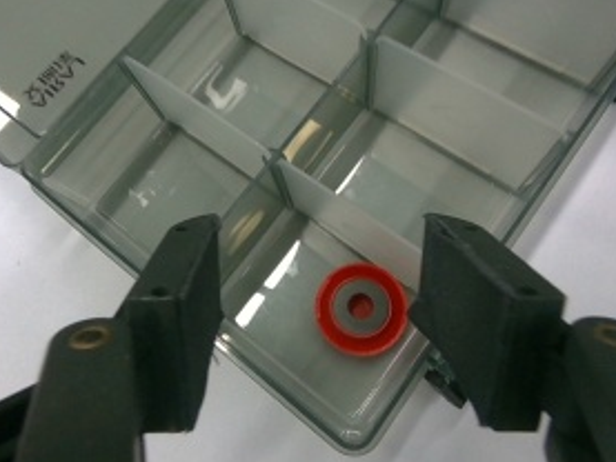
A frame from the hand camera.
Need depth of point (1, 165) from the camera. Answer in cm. Approximately 19.4 centimetres
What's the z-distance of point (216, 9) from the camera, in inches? Approximately 7.7 inches
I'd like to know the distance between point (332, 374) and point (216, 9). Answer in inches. Approximately 6.0 inches
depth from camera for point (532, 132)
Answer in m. Approximately 0.136 metres
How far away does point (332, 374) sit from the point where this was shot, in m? Approximately 0.158 metres
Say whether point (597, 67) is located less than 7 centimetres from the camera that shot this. No
